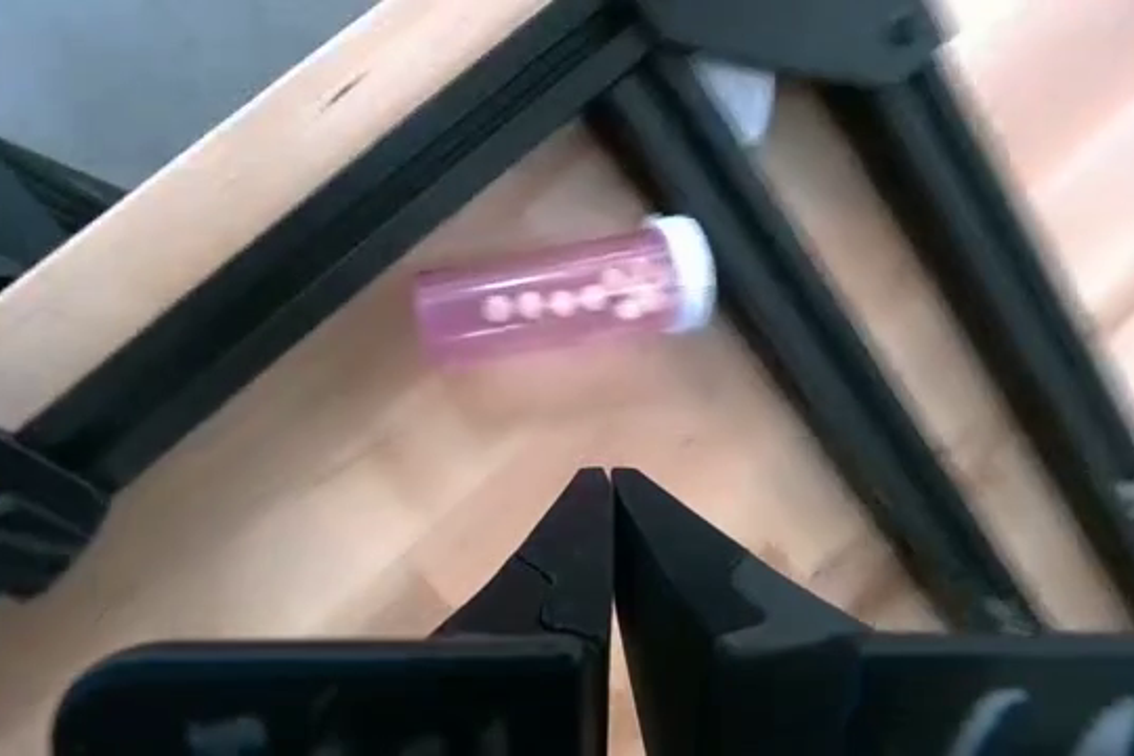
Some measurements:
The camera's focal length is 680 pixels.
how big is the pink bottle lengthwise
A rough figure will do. It's about 3 in long.
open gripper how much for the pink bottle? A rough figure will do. Around 1 in, I'd say.
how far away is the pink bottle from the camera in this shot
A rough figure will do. 6 in, roughly.
